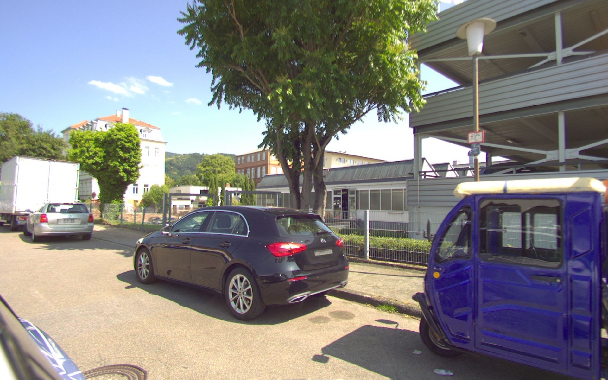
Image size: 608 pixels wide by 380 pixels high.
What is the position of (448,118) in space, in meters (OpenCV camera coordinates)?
(5.62, -2.58, 11.86)

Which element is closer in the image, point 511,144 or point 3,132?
point 511,144

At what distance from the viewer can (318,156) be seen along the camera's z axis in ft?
39.8

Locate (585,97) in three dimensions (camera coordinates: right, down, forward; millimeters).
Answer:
(8138, -2522, 8988)

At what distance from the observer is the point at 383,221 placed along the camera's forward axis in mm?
29975

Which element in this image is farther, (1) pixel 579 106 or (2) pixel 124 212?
(2) pixel 124 212

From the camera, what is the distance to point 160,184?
64.7 meters

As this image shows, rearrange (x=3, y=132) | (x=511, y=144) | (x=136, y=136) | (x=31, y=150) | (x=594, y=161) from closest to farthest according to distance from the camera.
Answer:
1. (x=594, y=161)
2. (x=511, y=144)
3. (x=136, y=136)
4. (x=31, y=150)
5. (x=3, y=132)

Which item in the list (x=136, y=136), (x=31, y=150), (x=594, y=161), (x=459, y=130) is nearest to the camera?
(x=594, y=161)

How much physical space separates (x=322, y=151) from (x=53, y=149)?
3567cm

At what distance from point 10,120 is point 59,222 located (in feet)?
166

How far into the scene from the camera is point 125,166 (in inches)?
708

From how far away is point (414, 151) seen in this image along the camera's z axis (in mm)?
12976

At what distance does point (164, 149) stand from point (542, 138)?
6484 centimetres

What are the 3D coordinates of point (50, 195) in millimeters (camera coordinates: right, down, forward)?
(-11602, 306, 14713)

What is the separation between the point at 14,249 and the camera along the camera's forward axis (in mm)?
11047

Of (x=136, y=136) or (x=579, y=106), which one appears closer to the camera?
(x=579, y=106)

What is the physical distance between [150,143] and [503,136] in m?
63.9

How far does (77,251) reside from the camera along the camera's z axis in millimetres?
10736

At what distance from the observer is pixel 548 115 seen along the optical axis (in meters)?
9.68

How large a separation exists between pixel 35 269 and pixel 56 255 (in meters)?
2.36

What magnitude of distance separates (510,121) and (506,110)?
0.38m

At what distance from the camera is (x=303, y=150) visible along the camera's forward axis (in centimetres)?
1210
